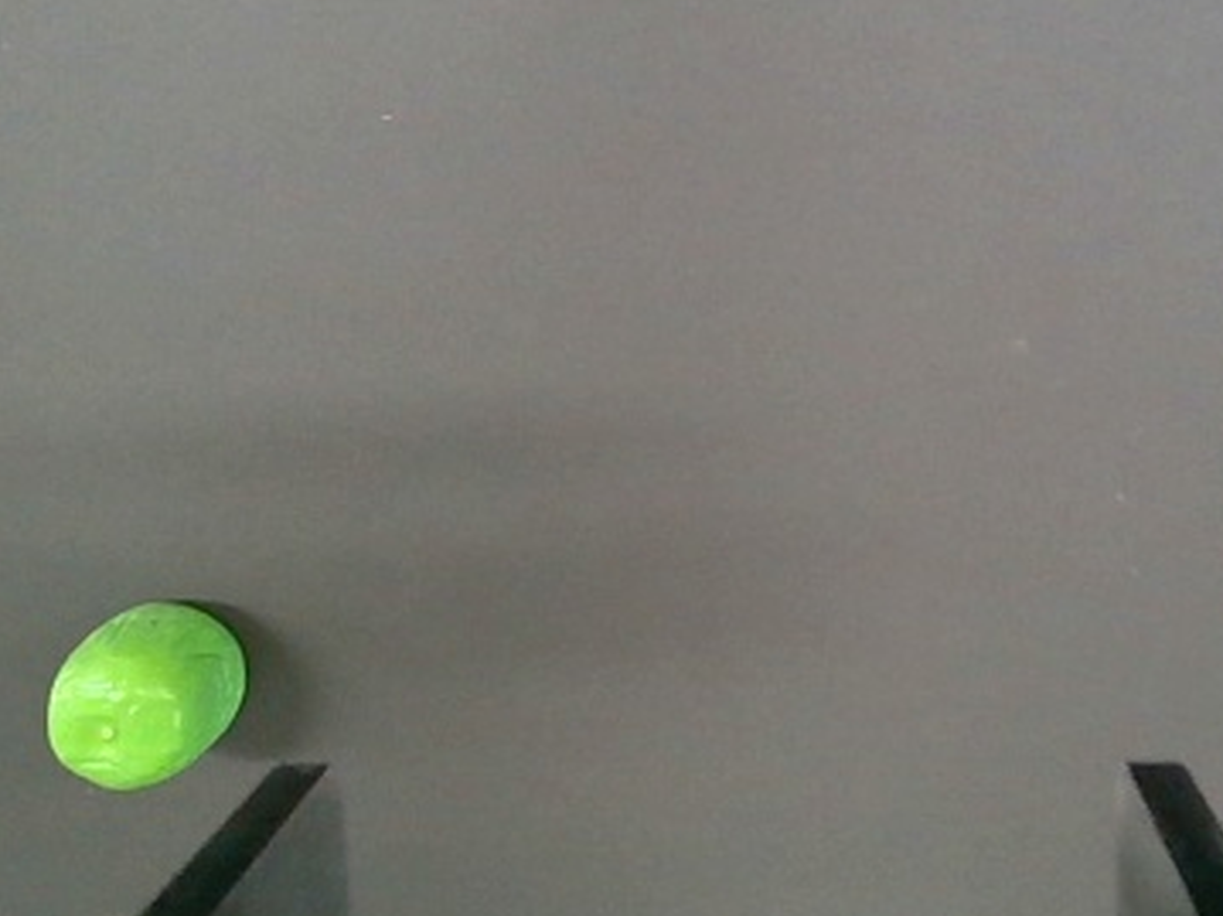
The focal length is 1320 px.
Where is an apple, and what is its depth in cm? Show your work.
Pixel: (144, 692)
Edge pixels: (86, 638), (202, 754)
Apparent size = √((202 - 86)² + (754 - 638)²) = 164 px
Physical size ≈ 7.3 cm
Depth = focal length × physical size / apparent size = 1320 × 7.3 / 164 = 58.8 cm
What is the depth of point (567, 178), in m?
0.57
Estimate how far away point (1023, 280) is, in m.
0.58
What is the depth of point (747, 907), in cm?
65.6
